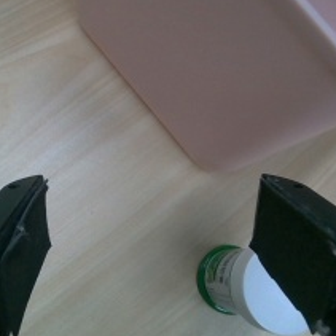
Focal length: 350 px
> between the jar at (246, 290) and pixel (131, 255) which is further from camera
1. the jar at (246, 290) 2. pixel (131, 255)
2. pixel (131, 255)
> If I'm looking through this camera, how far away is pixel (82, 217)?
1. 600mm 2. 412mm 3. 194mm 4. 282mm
3. 194mm
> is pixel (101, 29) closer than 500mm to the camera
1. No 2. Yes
2. Yes
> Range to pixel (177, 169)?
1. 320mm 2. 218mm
2. 218mm
